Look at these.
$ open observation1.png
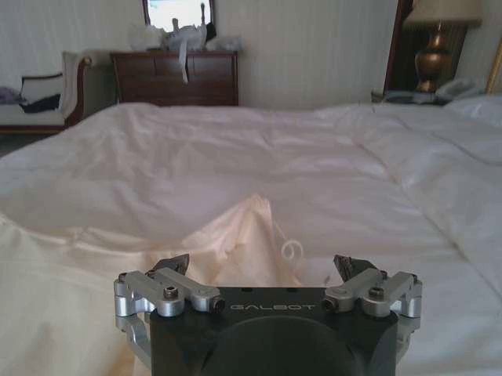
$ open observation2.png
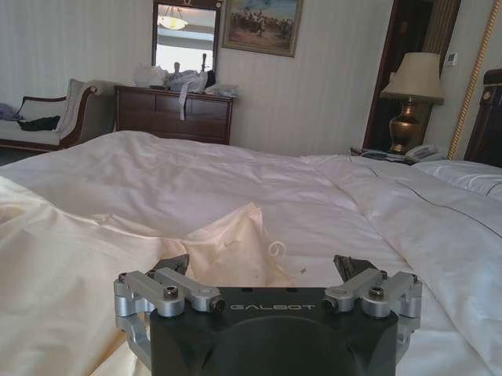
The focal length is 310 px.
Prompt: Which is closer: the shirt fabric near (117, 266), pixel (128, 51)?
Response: the shirt fabric near (117, 266)

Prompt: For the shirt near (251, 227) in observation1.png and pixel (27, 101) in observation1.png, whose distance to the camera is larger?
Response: pixel (27, 101) in observation1.png

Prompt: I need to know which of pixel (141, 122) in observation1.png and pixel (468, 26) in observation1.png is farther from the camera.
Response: pixel (468, 26) in observation1.png

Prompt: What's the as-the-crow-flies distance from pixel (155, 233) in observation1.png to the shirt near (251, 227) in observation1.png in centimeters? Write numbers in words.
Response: eighteen centimetres

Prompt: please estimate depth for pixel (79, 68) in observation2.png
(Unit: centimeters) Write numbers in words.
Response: three hundred forty-two centimetres

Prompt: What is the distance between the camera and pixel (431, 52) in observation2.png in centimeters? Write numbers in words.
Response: two hundred forty-five centimetres

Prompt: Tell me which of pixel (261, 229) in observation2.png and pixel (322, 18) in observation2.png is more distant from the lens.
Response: pixel (322, 18) in observation2.png

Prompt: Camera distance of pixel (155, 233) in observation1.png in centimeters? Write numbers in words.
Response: fifty-two centimetres

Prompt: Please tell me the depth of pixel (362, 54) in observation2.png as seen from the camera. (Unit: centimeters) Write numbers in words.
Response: three hundred forty-one centimetres

